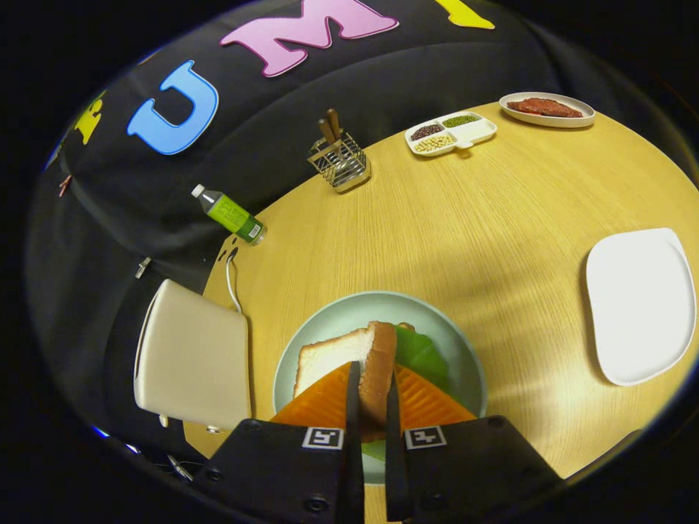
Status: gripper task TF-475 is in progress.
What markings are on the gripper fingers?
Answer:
They have square black-and-white tags that look like fiducial markers.
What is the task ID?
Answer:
TF-475
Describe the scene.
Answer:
A gripper holds a slice of bread over a round pale green plate on a light wooden table. Around it are a cream toaster-like appliance, a bottle, a wire utensil holder, a divided dish of small foods, a dish with something reddish and an empty white tray. Behind the table is black fabric with large colorful letters.
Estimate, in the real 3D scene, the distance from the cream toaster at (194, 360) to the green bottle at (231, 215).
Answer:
0.379 metres
